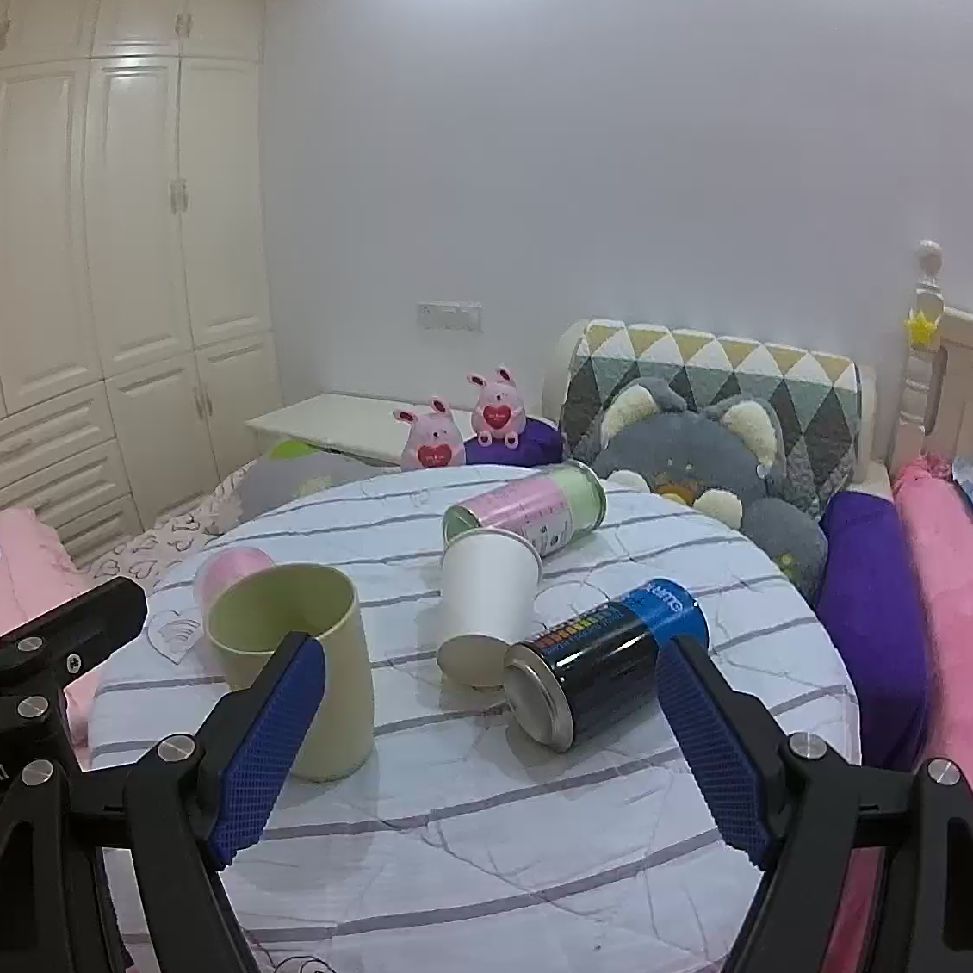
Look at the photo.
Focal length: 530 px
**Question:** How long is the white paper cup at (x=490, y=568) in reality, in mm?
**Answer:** I'd say 103 millimeters.

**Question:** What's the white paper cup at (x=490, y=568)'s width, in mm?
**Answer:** About 55 millimeters.

